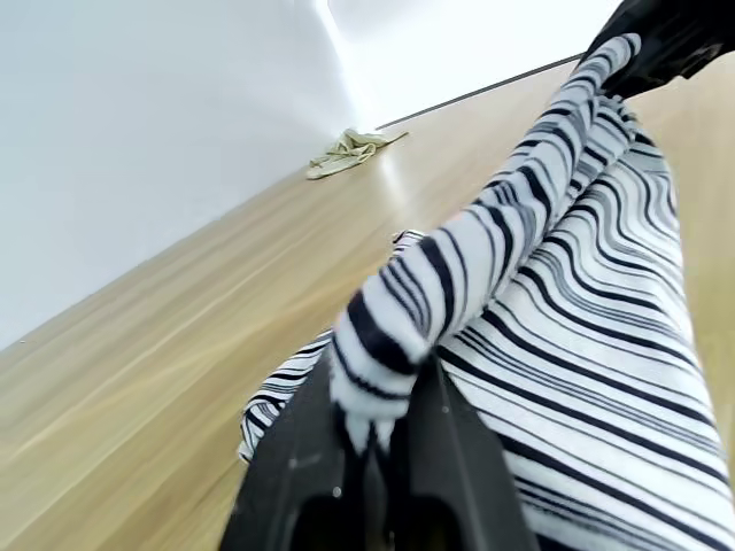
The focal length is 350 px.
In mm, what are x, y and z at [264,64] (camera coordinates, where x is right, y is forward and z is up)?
(-261, 826, 557)

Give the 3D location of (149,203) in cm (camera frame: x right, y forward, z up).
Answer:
(-44.6, 69.1, 19.0)

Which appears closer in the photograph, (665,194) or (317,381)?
(317,381)

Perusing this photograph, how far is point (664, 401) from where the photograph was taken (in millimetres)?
87

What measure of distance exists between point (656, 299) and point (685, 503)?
0.198 feet

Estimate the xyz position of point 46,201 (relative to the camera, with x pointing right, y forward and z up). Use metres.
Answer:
(-0.542, 0.570, 0.162)

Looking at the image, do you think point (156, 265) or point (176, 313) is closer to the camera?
point (176, 313)

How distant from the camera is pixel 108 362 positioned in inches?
14.03

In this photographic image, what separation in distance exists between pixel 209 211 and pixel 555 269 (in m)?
0.796

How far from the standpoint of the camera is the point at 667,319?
0.103 m

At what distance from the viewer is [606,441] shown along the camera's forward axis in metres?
0.082

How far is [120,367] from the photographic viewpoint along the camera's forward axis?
0.336 metres

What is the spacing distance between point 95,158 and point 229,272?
0.401 m

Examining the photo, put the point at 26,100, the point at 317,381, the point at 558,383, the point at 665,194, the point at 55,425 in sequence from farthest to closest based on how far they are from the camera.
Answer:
the point at 26,100
the point at 55,425
the point at 665,194
the point at 558,383
the point at 317,381

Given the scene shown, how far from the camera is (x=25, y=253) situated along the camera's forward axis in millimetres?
557

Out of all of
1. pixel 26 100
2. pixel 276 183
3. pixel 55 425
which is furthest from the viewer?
pixel 276 183

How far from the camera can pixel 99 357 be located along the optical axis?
377 mm

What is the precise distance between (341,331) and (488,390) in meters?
0.048

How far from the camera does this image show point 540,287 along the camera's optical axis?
0.111m

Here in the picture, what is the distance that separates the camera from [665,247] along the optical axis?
0.127 metres

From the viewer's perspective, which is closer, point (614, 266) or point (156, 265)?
point (614, 266)

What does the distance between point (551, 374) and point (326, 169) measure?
781 mm

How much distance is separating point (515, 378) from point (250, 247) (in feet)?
1.697
